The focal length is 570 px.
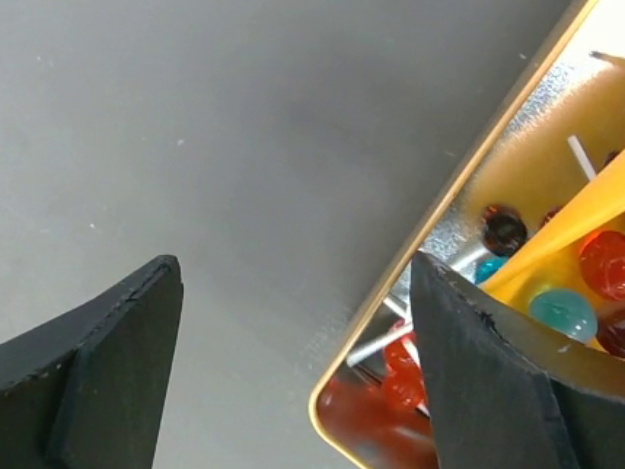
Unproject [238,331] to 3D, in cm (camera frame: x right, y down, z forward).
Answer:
(-2.9, 3.8, 22.5)

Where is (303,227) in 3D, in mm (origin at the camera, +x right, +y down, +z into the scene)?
(-3, -3, 208)

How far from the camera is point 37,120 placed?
0.227 m

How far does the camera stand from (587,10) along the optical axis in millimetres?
166

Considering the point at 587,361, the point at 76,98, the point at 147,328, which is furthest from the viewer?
the point at 76,98

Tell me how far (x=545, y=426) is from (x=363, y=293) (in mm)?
137

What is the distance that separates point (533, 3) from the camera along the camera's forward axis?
170mm

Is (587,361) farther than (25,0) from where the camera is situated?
No

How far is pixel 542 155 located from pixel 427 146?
0.117 feet

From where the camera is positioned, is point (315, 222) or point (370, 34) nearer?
point (370, 34)

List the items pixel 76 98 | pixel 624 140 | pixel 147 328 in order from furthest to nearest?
pixel 76 98
pixel 624 140
pixel 147 328

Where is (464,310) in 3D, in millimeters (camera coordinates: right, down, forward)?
(27, 14, 106)

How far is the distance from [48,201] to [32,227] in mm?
16

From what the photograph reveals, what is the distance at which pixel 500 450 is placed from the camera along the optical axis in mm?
87

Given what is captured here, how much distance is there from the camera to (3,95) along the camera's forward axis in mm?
229

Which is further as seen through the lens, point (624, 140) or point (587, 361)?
point (624, 140)

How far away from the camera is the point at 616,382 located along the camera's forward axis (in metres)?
0.070

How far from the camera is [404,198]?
19.5 centimetres

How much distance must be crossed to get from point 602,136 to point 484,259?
52mm

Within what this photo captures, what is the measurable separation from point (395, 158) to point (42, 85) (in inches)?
5.70

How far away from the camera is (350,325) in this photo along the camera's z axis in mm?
212

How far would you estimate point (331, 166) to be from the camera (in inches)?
7.85
